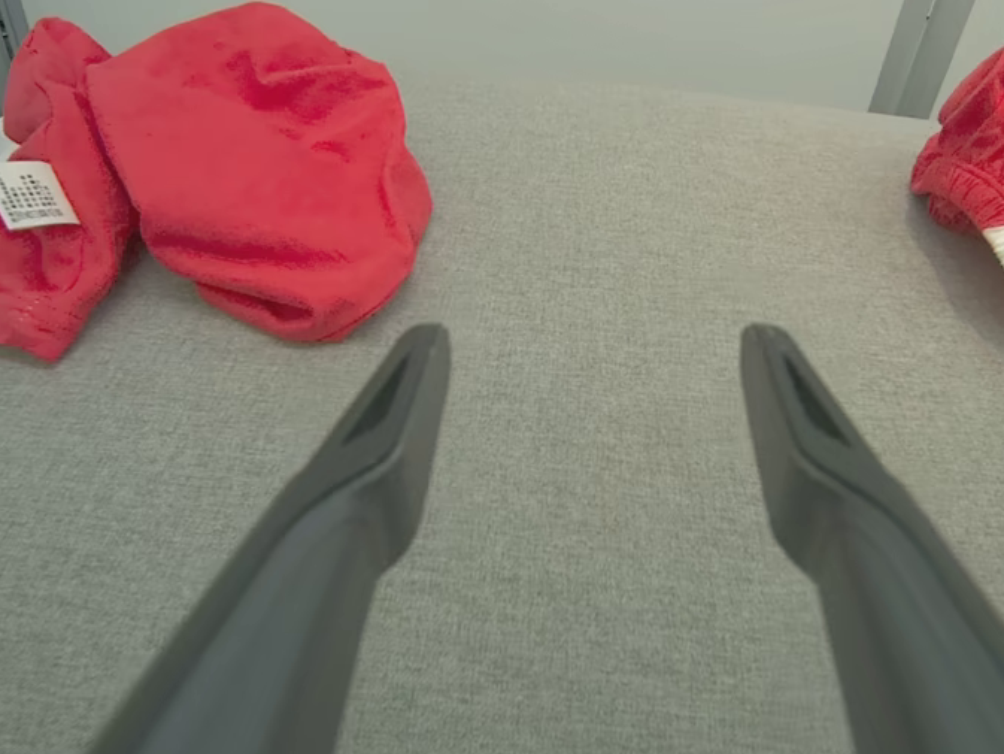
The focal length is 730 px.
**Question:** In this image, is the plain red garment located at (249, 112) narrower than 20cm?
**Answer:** yes

